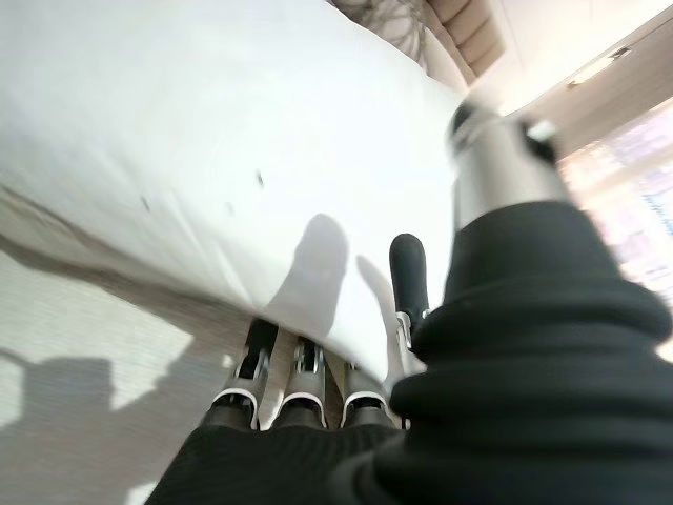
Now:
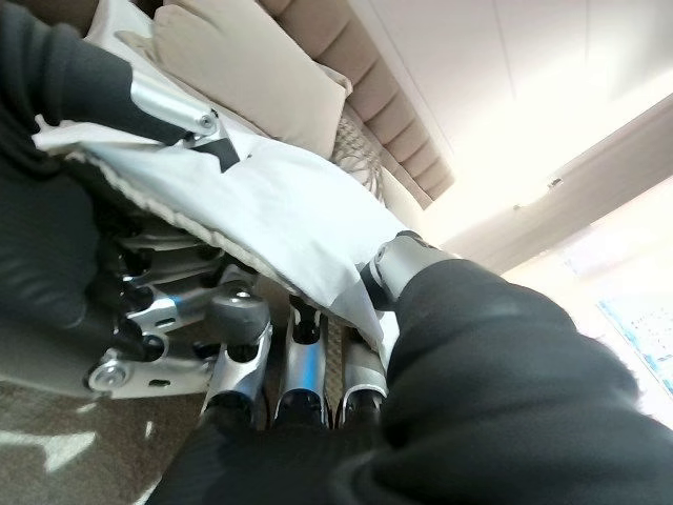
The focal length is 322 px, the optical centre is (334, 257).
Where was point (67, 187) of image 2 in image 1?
out of view
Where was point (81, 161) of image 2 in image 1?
out of view
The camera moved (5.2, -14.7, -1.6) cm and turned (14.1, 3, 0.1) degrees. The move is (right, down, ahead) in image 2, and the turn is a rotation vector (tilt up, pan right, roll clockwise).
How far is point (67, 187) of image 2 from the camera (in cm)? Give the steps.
Match in image 1: out of view, so can't triangulate
Depth: about 10.5 cm
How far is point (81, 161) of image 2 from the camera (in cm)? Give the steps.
Match in image 1: out of view, so can't triangulate
Depth: about 10.6 cm
